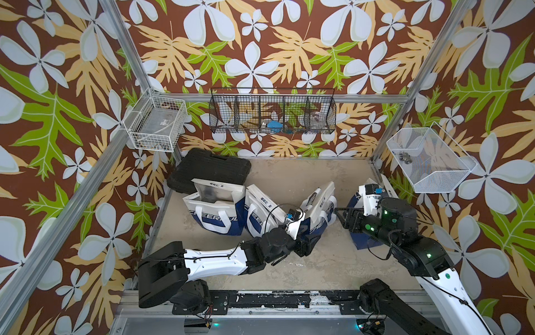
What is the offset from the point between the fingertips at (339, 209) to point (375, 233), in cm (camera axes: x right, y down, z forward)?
5.1, 4.6, -12.9
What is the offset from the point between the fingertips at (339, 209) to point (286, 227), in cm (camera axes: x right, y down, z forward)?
-18.1, 5.5, -2.5
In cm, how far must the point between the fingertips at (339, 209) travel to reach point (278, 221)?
20.9
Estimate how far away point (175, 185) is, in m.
1.03
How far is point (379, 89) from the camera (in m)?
0.94
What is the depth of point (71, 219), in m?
0.54
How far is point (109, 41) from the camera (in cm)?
71.2
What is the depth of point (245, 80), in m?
0.91
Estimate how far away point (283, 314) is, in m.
0.74
